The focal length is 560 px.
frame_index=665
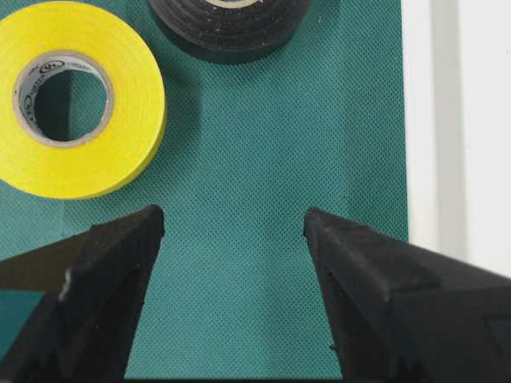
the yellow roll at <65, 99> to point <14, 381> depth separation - 5.9 inches
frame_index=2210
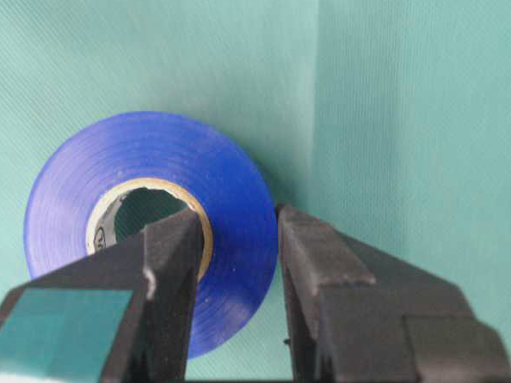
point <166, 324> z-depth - 4.2 inches
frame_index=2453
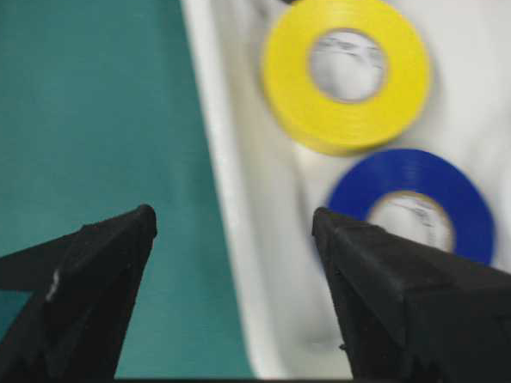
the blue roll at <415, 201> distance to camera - 9.9 inches
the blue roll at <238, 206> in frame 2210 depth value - 5.7 inches
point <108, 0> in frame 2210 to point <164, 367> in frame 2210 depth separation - 3.1 inches
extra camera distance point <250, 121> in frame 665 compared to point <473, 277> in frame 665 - 5.5 inches
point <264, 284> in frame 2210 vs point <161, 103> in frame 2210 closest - point <264, 284> in frame 2210
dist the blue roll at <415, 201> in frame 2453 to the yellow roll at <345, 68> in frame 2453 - 2.8 inches
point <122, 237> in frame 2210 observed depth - 7.0 inches
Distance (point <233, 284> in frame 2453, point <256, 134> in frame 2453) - 2.7 inches
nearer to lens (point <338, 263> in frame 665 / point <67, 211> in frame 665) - point <338, 263> in frame 665
